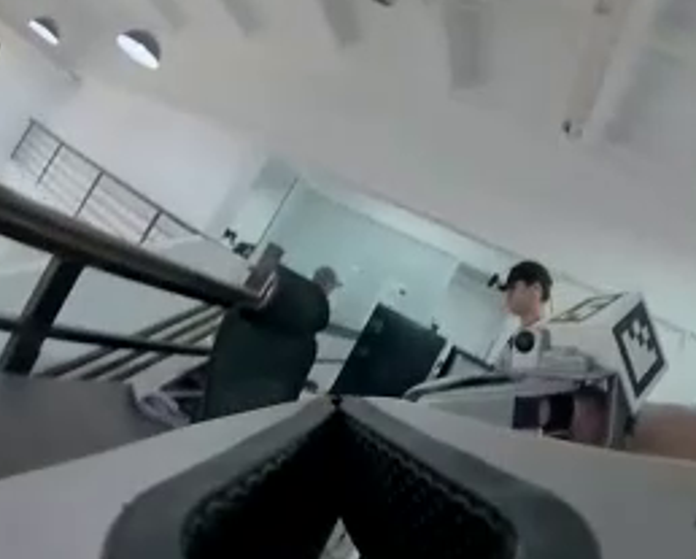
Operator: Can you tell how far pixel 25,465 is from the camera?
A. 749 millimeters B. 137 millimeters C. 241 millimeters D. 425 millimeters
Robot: D.
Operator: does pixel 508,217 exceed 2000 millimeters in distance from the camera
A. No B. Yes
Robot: B.
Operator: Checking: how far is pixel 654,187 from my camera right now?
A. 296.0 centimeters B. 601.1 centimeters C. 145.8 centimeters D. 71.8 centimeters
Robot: A.
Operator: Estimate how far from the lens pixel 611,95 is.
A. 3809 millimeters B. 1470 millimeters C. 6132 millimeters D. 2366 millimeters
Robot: D.
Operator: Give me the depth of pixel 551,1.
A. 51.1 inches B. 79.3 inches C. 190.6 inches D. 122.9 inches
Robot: B.
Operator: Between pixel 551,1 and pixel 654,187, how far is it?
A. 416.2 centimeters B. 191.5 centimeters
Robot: B.
